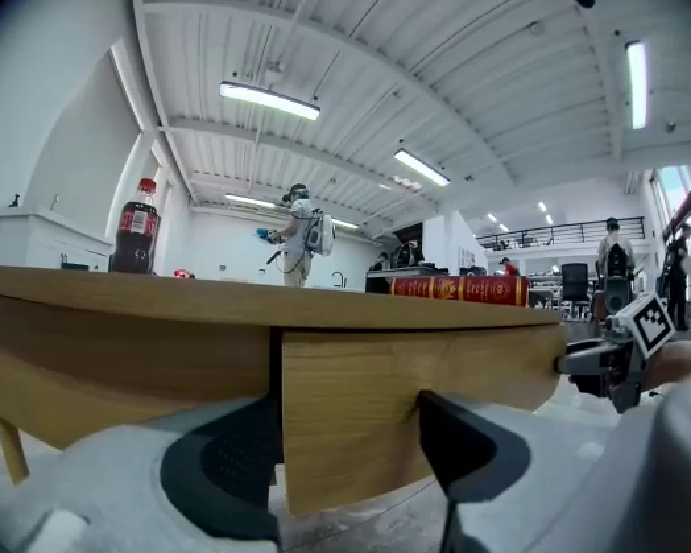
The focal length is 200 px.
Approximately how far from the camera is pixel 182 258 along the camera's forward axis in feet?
14.314

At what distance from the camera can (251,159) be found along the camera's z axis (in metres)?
3.425

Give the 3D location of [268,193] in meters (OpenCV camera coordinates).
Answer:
(-1.784, -1.941, 4.399)

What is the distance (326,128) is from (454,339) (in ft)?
11.257

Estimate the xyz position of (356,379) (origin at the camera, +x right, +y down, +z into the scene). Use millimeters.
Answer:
(4, 42, 75)

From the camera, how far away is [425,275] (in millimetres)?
1610

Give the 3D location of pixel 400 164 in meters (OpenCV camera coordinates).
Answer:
(0.955, -2.039, 3.324)

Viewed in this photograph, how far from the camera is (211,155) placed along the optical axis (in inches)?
125.55

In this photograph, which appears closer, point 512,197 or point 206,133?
point 206,133

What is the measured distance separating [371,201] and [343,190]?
2.569 ft

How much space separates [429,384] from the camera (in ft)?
0.285

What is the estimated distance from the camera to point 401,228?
5.727 metres

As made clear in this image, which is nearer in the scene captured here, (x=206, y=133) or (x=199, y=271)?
(x=206, y=133)

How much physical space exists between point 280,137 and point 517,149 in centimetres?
369.6

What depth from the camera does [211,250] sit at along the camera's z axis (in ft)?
15.479

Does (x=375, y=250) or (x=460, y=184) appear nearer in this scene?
(x=460, y=184)

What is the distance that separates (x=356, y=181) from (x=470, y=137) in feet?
7.784

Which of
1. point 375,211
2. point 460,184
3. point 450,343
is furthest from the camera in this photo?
point 375,211

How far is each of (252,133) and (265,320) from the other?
3709mm

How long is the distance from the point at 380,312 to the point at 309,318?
0.028m

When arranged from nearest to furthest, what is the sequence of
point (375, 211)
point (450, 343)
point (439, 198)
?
1. point (450, 343)
2. point (439, 198)
3. point (375, 211)

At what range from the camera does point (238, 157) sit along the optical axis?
3.365 metres

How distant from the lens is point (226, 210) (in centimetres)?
482.5
